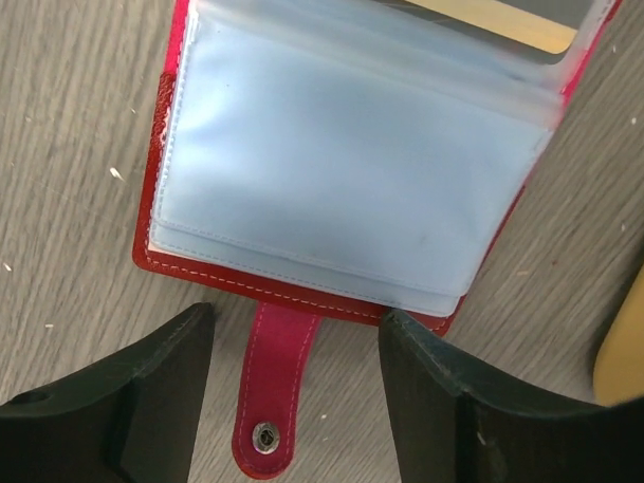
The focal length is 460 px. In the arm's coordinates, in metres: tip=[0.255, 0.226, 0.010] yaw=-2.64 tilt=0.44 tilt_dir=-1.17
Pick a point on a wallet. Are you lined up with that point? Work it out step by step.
Wallet: at (357, 115)
Going straight down, the gripper lands at: (291, 314)
Offset right in the image ≈ 0.016 m
Offset up in the image ≈ 0.063 m
Image right, in the arm's axes = (cos(yaw), sin(yaw)) = (cos(-2.64), sin(-2.64)) = (-0.877, -0.481)
Image up, in the arm's axes = (-sin(yaw), cos(yaw)) = (0.481, -0.877)
Move = offset right × image right + offset up × image up = 0.016 × (-0.877, -0.481) + 0.063 × (0.481, -0.877) = (0.016, -0.063) m
Target = tip + move = (0.255, 0.226) + (0.016, -0.063) = (0.271, 0.163) m
Length of the move = √(0.016² + (-0.063)²) = 0.065 m
Lined up (within 0.02 m)? 0.065 ≥ 0.02, so no
